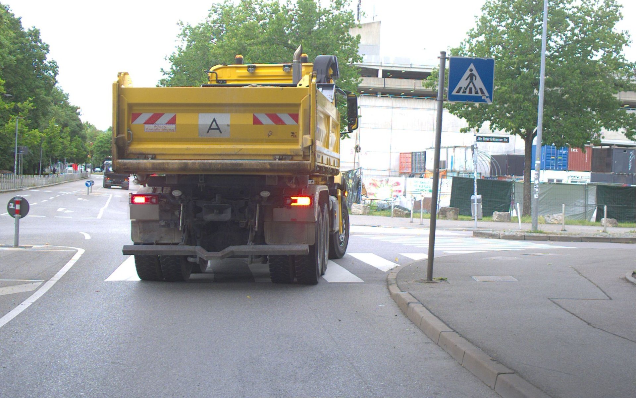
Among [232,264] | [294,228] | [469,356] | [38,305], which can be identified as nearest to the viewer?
[469,356]

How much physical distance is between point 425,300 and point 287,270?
288 cm

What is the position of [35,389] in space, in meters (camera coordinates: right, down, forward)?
(-1.93, 1.33, 7.79)

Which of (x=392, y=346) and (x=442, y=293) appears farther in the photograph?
(x=442, y=293)

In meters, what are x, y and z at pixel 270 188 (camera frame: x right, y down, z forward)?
(-0.57, -0.08, 14.46)

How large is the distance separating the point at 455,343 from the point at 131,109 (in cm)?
607

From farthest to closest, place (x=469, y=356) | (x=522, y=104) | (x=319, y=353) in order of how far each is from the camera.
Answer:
(x=522, y=104), (x=319, y=353), (x=469, y=356)

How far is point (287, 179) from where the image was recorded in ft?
47.5

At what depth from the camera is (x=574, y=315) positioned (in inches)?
444

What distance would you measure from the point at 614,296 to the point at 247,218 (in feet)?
15.2

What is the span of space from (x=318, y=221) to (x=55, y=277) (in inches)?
154

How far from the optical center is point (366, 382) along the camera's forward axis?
8.12 metres

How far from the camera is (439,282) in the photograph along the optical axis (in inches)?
585

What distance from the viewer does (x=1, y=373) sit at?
8392 mm

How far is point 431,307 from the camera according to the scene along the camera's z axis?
1154 cm

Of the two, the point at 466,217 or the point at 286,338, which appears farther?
the point at 466,217

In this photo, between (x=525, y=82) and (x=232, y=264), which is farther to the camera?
(x=525, y=82)

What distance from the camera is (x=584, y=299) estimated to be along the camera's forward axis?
12.9 m

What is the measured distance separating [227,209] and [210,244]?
3.41ft

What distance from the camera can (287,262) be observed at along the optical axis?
580 inches

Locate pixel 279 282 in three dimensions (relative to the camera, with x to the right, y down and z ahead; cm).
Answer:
(-49, 118, 1545)

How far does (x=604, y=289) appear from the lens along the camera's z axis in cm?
1397

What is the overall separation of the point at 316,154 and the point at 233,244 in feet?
6.84
